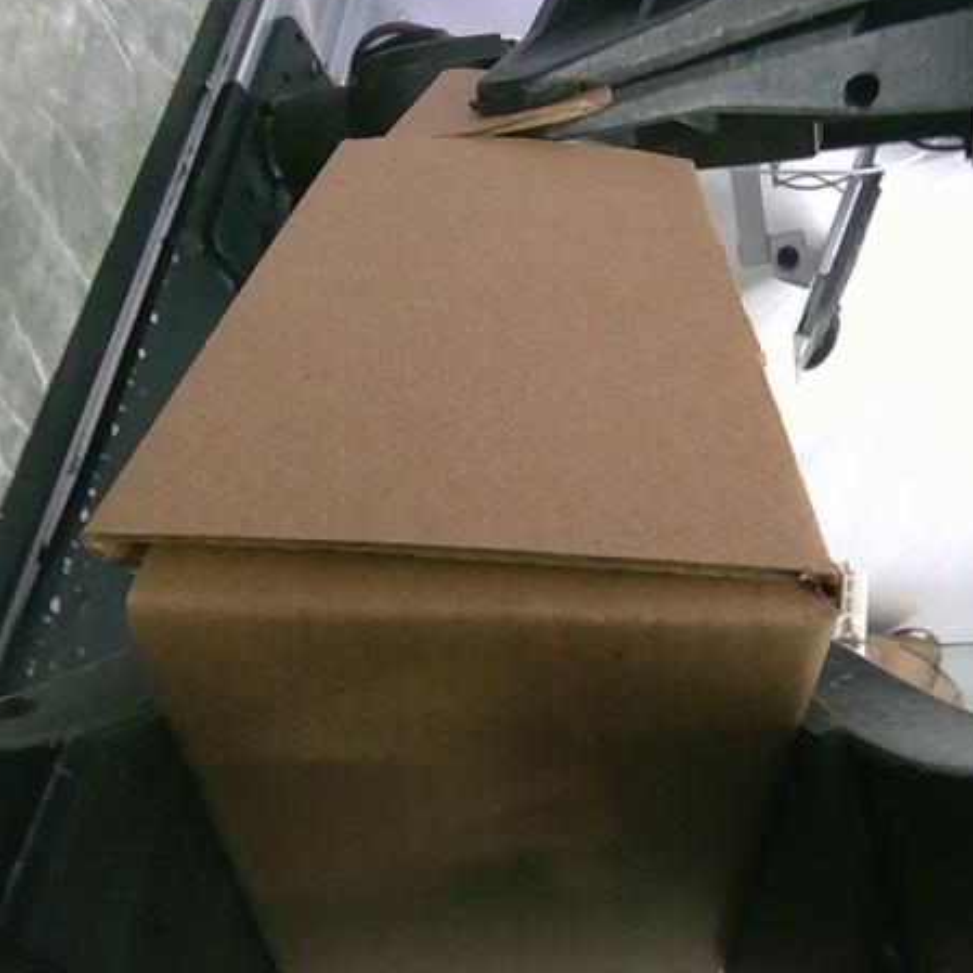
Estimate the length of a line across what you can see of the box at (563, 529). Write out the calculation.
True size ≈ 5.7 cm
Edges: (154, 678), (788, 448)
Apparent size = √((788 - 154)² + (678 - 448)²) = 674 px
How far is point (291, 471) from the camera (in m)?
0.07
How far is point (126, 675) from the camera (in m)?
0.08
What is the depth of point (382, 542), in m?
0.07
